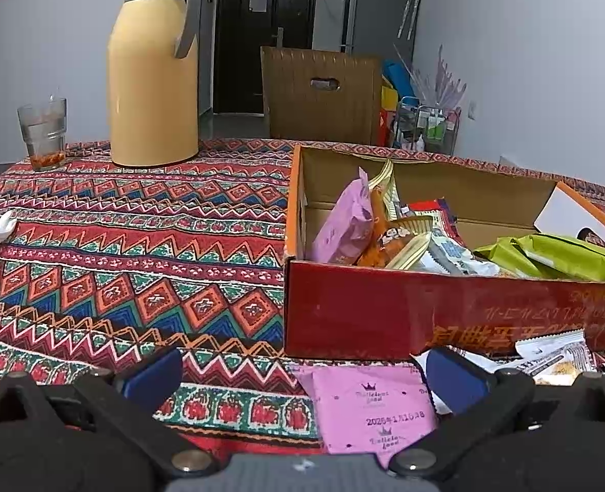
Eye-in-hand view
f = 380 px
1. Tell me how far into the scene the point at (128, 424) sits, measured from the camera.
68 millimetres
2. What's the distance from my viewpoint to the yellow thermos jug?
446 millimetres
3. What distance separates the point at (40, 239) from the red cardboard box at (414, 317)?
350 millimetres
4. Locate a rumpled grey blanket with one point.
I can't answer that: there isn't a rumpled grey blanket in the photo.
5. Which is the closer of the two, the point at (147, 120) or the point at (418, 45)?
the point at (147, 120)
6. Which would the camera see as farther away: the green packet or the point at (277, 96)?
the point at (277, 96)
